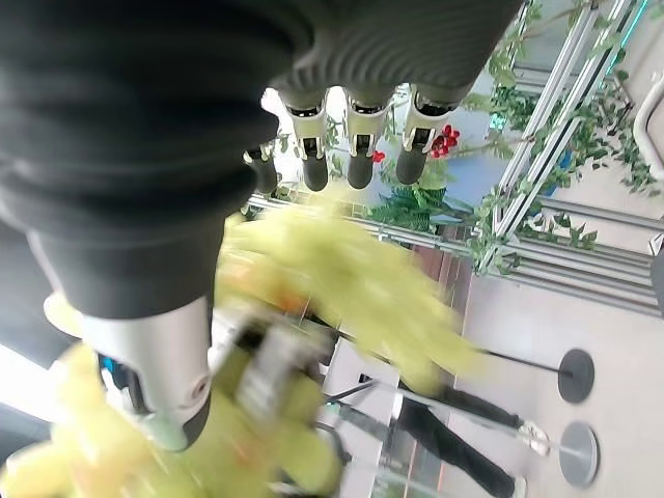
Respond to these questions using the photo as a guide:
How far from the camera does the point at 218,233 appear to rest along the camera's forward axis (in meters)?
0.072

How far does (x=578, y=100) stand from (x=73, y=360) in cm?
91.9

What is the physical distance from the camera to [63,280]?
0.065m

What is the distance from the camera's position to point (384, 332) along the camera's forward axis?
165 millimetres

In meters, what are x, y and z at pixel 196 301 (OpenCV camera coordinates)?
(-0.029, 0.009, 0.079)

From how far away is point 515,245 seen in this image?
103.6 centimetres

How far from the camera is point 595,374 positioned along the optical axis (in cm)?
137.9

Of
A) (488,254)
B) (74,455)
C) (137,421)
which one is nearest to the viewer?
(137,421)

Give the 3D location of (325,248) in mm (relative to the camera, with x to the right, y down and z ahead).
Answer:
(5, -9, 172)

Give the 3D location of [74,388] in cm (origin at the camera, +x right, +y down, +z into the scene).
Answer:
(-10.8, 5.5, 14.6)

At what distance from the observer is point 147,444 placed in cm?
13.7

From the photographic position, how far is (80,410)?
0.464ft

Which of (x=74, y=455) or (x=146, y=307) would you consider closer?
(x=146, y=307)

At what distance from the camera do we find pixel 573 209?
1063 millimetres

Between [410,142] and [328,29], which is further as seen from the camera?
[410,142]

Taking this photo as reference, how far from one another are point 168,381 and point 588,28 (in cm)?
95.8

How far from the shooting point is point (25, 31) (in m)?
0.040

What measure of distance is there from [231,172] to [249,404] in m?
0.114

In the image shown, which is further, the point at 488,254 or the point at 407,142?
the point at 488,254

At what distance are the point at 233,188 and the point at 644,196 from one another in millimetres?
1745

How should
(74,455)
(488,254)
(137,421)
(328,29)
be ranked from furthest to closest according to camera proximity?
(488,254) → (74,455) → (137,421) → (328,29)

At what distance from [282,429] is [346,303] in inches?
2.60

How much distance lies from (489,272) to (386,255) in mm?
1076
